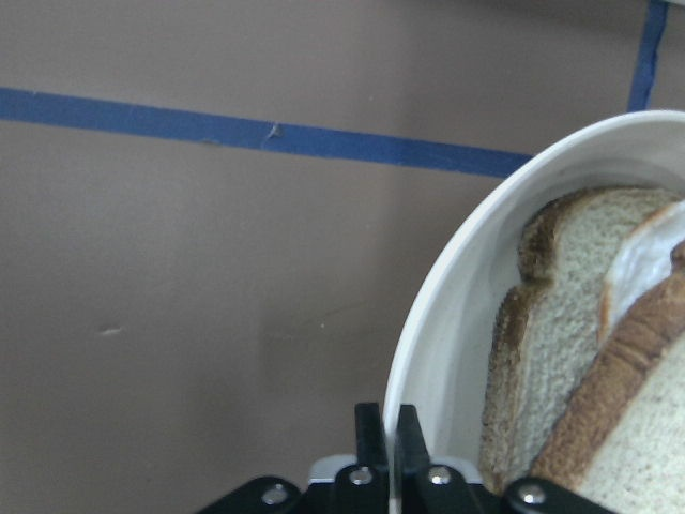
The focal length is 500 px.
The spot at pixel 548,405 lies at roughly 176 mm from the camera.
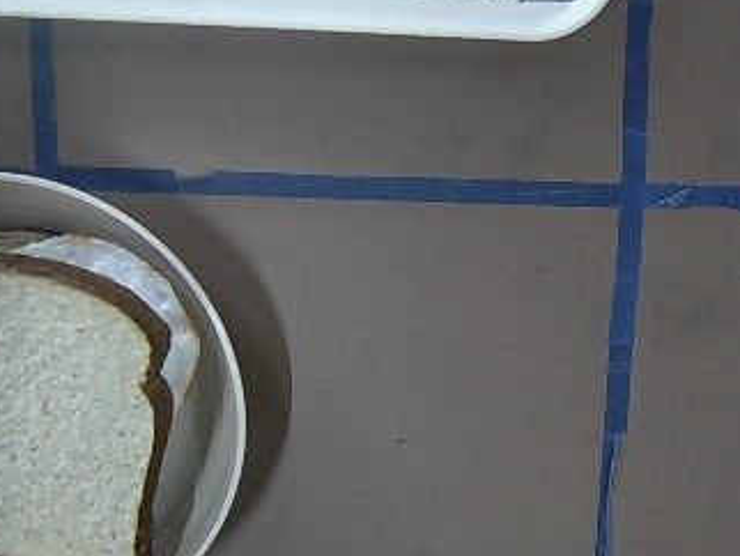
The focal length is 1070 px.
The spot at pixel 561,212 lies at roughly 440 mm from the camera.
